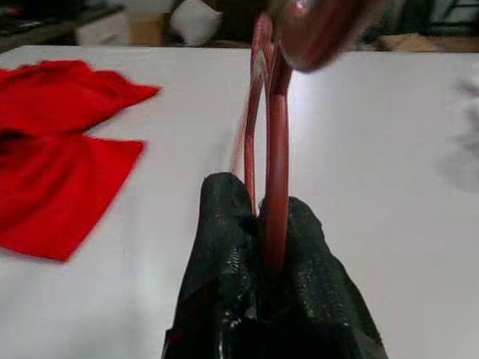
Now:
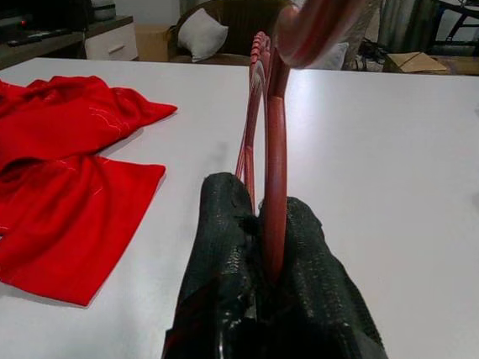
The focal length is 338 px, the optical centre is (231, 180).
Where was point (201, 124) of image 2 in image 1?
[184, 103]
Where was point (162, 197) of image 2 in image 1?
[142, 169]
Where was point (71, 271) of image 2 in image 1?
[54, 232]
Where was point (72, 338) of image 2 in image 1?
[53, 288]
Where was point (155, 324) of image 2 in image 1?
[129, 276]
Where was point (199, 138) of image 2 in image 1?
[181, 115]
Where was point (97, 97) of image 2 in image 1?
[82, 79]
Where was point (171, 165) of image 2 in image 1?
[155, 141]
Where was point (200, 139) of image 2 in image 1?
[182, 117]
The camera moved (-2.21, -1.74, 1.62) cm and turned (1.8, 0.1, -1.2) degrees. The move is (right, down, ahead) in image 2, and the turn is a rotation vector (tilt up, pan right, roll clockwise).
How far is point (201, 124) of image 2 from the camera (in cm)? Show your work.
Match in image 1: (184, 103)
Lens distortion: small
With the camera's turn undone = (184, 103) rotated by (-1.8, -0.1, 1.2) degrees = (185, 113)
Parallax in x = 185 - 201 = -16 px
Pixels from centre = 185 - 231 = -46 px
Depth = (focal length * move right - pixels from centre * move ahead) / parallax = (338 * (-2.21) - (-46) * 1.62) / (-16) = (-746.98 - (-74.52)) / (-16) = -672.46 / (-16) = 42.0 cm
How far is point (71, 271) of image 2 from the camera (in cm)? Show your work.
Match in image 1: (54, 232)
Lens distortion: small
With the camera's turn undone = (54, 232) rotated by (-1.8, -0.1, 1.2) degrees = (51, 239)
Parallax in y = 239 - 271 = -32 px
Pixels from centre = 239 - 180 = 59 px
Depth = (focal length * move down - pixels from centre * move ahead) / parallax = (338 * (-1.74) - 59 * 1.62) / (-32) = (-588.12 - 95.58) / (-32) = -683.7 / (-32) = 21.4 cm
